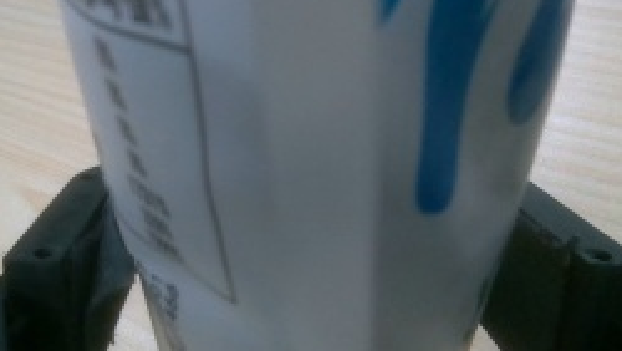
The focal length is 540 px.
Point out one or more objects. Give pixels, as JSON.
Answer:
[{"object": "carton", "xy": [314, 113]}]

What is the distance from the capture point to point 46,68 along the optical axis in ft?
0.801

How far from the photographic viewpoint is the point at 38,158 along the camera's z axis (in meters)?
0.195

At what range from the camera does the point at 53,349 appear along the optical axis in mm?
64

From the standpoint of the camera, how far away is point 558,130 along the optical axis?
0.202 m

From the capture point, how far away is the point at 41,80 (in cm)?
23.5

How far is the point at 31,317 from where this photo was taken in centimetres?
6.2

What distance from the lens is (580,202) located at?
17.6 centimetres

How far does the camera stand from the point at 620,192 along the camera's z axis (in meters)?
0.179
